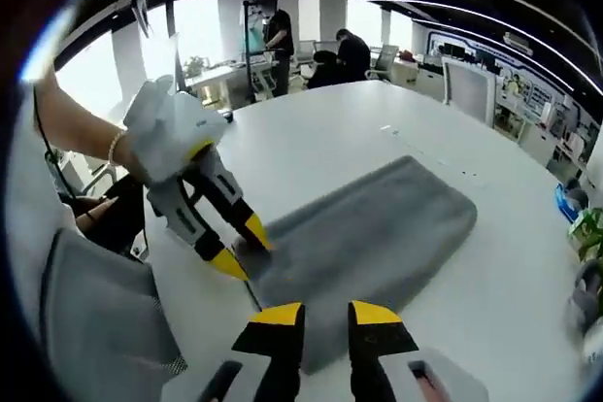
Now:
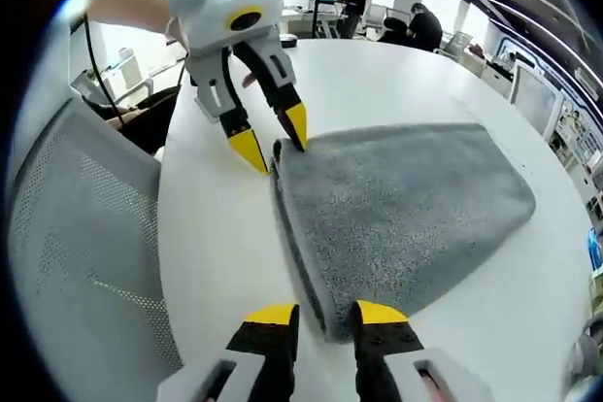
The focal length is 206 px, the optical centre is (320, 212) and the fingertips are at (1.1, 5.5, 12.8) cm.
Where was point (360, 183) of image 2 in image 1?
[308, 260]
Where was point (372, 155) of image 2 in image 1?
[313, 231]
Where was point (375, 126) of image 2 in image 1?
[314, 200]
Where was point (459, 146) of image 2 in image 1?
[391, 189]
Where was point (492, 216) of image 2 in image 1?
[427, 246]
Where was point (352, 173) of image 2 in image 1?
[300, 254]
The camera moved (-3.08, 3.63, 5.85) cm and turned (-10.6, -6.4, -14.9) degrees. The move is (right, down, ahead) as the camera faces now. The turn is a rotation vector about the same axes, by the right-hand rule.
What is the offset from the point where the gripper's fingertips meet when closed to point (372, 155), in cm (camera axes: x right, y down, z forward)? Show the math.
Match in image 1: (313, 231)
Lens distortion: too large to triangulate
Depth by eye ≈ 19.6 cm
Right of the camera ≈ 5.2 cm
Down from the camera ≈ -5.7 cm
Offset = (right, down, depth) − fingertips = (5.2, -5.7, 19.6) − (1.1, 5.5, 12.8) = (4.1, -11.2, 6.8) cm
Would the fingertips close on that exact spot? no
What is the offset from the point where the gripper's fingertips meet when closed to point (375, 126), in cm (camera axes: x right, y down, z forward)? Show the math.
Match in image 1: (314, 200)
Lens distortion: too large to triangulate
Depth by eye ≈ 22.1 cm
Right of the camera ≈ 6.5 cm
Down from the camera ≈ -10.1 cm
Offset = (right, down, depth) − fingertips = (6.5, -10.1, 22.1) − (1.1, 5.5, 12.8) = (5.4, -15.6, 9.3) cm
Would the fingertips close on that exact spot? no
